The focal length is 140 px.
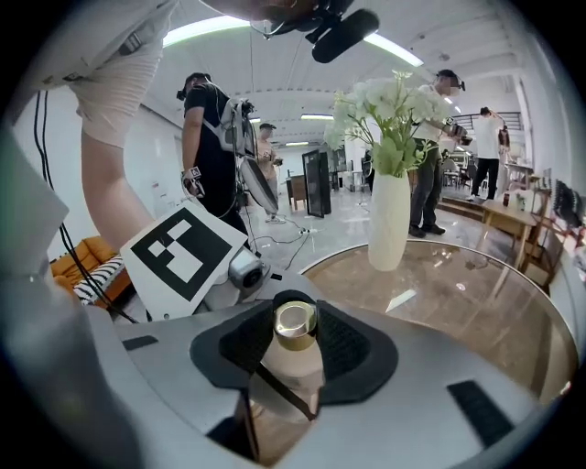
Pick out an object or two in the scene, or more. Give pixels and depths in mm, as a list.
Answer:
- gold cap [296,323]: 97 mm

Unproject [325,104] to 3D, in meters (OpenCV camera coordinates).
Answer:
(0.843, -3.694, 3.137)

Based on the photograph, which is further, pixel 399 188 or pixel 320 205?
pixel 320 205

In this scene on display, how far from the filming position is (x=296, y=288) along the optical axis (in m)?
0.150

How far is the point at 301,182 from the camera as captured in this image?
2.973 meters

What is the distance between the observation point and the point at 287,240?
1665 millimetres

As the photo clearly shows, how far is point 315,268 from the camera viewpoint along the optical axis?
0.296 m

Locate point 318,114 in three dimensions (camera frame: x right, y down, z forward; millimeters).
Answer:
(653, -3527, 3416)

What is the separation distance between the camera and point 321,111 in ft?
11.495

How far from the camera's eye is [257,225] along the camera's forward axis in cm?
238.0

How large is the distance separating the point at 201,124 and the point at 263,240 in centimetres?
140.0

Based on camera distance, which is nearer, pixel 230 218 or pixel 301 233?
pixel 230 218

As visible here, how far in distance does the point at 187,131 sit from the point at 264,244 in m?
1.335

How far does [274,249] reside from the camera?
1.490 metres

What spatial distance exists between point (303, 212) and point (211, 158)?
2.146 meters

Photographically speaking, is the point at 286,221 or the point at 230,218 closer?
the point at 230,218

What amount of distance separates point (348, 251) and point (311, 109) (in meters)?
4.858

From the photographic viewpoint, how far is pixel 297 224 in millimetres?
2155
